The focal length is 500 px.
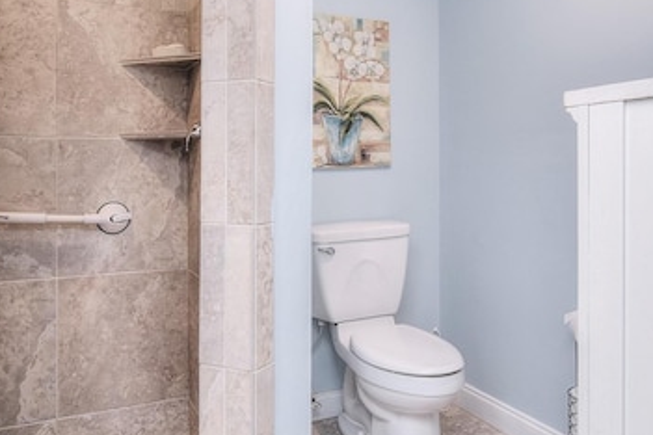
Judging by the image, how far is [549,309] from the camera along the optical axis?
78.1 inches

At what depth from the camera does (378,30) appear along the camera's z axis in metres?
2.29

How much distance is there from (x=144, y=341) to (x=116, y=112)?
92 centimetres

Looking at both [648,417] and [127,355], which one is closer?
[648,417]

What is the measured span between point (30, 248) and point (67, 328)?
332 mm

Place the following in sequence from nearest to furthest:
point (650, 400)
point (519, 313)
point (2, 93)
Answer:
point (650, 400)
point (2, 93)
point (519, 313)

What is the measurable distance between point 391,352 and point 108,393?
1112mm

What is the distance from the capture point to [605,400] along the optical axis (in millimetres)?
1014

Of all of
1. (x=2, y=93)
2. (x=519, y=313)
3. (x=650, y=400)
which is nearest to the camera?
(x=650, y=400)

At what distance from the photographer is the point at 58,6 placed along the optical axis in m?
1.82

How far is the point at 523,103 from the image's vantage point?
6.59 feet

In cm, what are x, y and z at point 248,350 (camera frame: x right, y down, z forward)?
(-19, 31, 125)

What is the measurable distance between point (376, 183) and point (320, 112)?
0.44m

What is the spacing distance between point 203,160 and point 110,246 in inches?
38.0

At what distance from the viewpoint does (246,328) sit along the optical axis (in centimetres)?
124

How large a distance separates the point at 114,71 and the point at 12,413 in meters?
1.31

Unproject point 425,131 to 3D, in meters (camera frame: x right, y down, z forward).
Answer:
(0.49, -0.44, 2.47)

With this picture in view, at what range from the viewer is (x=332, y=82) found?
222 centimetres

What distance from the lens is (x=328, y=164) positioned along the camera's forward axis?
2.26 metres

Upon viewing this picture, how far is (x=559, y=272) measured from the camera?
1929mm

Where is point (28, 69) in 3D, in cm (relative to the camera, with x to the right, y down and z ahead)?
(-109, -55, 181)

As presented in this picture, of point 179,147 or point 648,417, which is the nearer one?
point 648,417

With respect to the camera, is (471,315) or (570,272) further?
(471,315)
